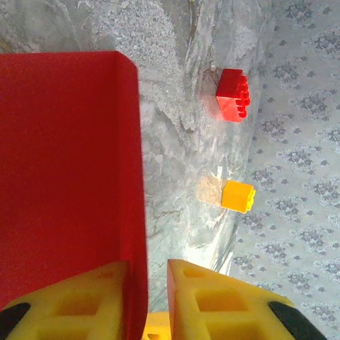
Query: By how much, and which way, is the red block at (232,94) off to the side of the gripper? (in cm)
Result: 8.4 centimeters right
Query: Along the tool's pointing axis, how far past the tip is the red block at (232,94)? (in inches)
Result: 8.3 inches
